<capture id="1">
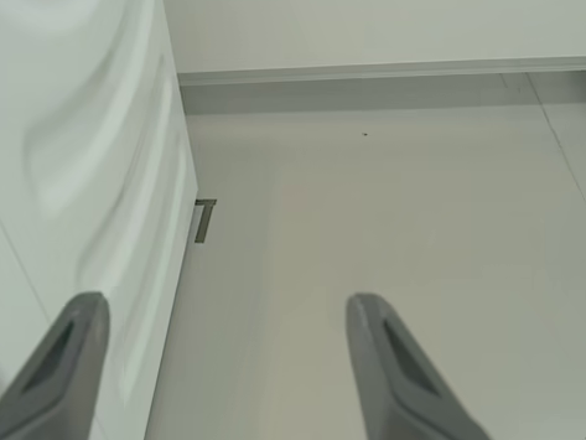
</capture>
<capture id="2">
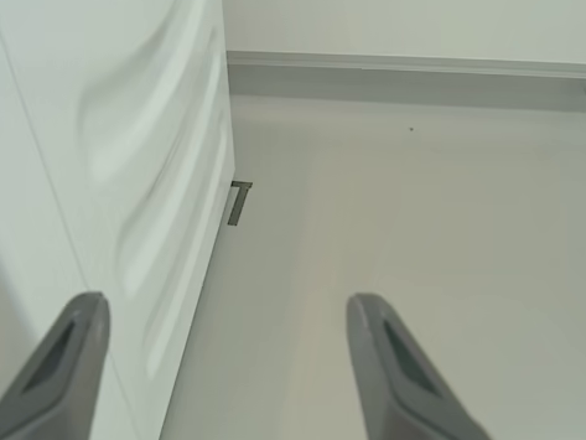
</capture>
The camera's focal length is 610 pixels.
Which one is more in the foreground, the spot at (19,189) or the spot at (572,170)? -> the spot at (19,189)
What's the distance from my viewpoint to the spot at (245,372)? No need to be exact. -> 59 cm
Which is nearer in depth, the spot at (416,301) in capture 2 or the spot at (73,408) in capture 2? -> the spot at (73,408) in capture 2
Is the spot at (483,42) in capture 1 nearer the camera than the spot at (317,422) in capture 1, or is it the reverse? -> the spot at (317,422) in capture 1
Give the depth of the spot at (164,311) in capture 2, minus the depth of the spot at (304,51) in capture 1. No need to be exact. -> -39 cm
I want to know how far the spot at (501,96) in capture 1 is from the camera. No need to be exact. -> 100 cm
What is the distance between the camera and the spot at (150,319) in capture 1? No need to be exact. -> 56 cm
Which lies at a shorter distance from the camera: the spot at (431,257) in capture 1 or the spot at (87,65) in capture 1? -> the spot at (87,65) in capture 1
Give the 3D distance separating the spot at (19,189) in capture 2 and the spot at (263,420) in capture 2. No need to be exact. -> 36 cm
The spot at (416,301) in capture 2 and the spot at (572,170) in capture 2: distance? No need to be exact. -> 32 cm
